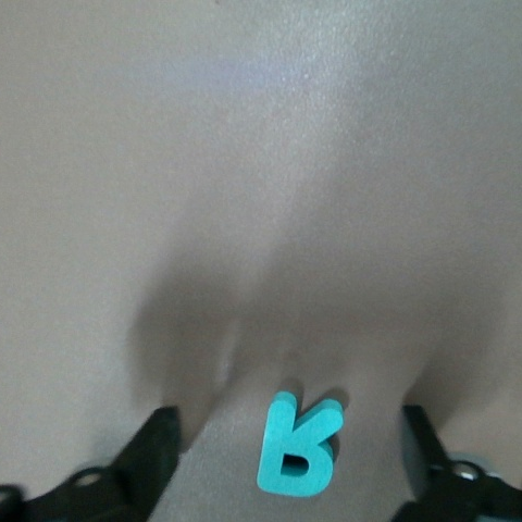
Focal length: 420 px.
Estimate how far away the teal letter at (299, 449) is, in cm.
14.7
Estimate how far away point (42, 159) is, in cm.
13.8
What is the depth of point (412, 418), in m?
0.140
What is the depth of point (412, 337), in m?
0.146
